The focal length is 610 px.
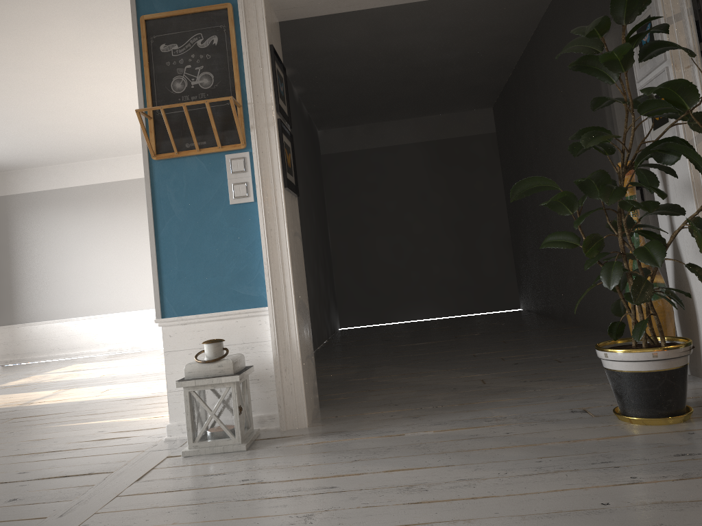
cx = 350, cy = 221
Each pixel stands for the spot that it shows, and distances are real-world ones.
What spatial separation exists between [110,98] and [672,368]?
20.6 feet

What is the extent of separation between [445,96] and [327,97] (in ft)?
5.49

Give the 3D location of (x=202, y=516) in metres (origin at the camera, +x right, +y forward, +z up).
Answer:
(-0.46, 1.90, -0.92)

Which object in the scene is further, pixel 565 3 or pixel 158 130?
pixel 565 3

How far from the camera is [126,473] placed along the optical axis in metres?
2.47

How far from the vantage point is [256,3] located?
3.13 meters

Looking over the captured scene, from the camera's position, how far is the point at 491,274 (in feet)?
29.0

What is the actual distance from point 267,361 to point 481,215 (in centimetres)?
642

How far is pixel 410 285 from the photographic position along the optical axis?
29.2ft

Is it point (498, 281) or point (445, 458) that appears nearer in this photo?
point (445, 458)

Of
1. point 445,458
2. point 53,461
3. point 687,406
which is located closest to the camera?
point 445,458

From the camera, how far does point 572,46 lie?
2.74 m

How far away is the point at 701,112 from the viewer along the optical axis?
2.47 metres

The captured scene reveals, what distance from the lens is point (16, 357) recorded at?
9.29 meters

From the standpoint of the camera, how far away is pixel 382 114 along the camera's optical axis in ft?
28.7

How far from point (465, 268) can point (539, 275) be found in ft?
5.46

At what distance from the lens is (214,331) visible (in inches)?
119

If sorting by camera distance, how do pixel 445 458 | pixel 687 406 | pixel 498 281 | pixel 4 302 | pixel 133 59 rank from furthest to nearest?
pixel 4 302 → pixel 498 281 → pixel 133 59 → pixel 687 406 → pixel 445 458

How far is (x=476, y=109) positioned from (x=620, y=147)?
186 inches

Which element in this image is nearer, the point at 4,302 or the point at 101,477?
the point at 101,477

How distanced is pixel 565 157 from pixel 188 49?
381 cm

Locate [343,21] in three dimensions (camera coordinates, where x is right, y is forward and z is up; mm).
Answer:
(-65, 5467, 1805)

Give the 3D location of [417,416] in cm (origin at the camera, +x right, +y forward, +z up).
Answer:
(32, 288, -93)
